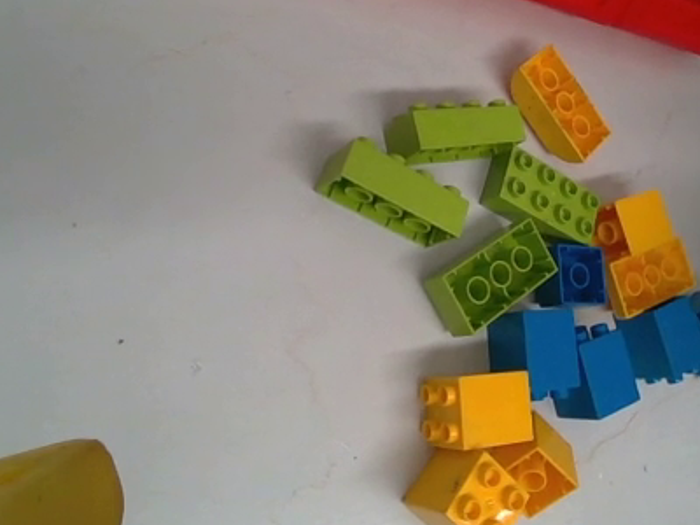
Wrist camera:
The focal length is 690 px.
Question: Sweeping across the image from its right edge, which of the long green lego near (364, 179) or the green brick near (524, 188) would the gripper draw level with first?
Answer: The green brick

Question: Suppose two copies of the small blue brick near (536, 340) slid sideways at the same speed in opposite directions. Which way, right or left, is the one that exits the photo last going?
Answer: Left

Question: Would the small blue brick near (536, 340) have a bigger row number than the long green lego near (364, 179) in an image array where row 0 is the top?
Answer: Yes

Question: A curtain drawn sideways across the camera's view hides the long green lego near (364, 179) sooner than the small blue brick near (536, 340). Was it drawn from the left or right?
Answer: Left

